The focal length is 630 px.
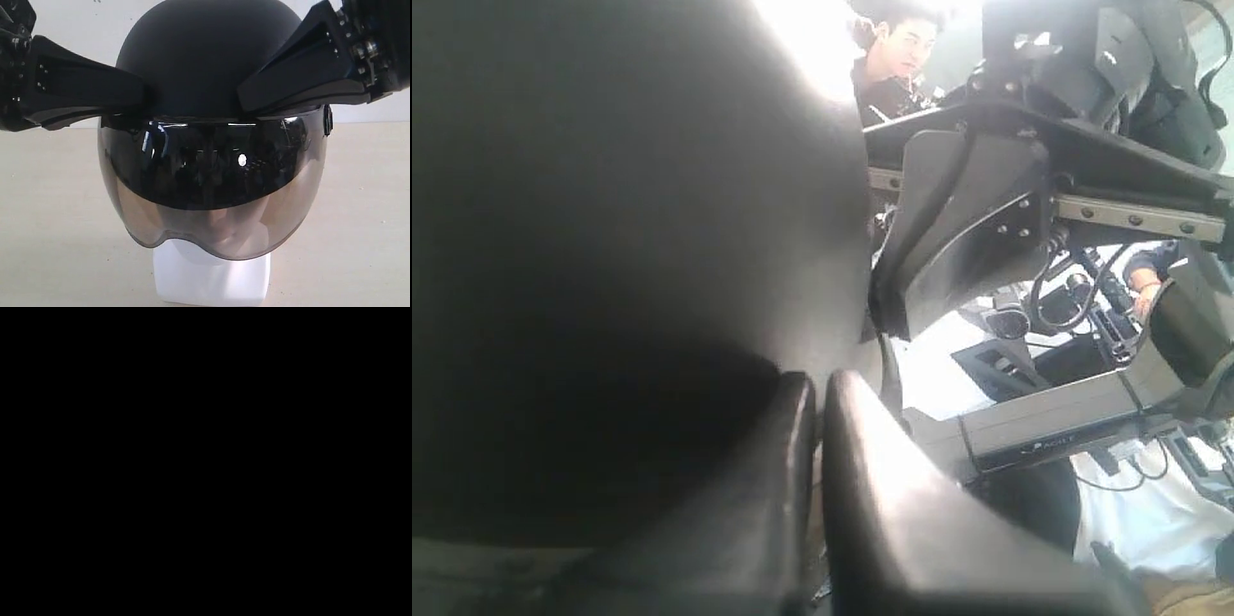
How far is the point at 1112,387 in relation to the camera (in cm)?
49.8

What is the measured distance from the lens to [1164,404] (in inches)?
18.71

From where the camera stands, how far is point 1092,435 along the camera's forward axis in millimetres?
499

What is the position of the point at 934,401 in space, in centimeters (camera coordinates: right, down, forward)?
(22.2, 23.6, 121.0)

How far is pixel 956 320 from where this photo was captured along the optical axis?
4.314 ft

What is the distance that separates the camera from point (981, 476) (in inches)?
20.82

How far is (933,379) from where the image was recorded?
1.251 meters

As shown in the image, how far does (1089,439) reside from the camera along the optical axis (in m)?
0.502

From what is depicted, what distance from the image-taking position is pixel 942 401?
3.982ft

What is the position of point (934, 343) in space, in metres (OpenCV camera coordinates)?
(0.239, 0.133, 1.303)

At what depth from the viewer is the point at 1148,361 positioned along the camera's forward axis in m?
0.487

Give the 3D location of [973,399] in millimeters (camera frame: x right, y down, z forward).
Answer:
(305, 239, 1249)
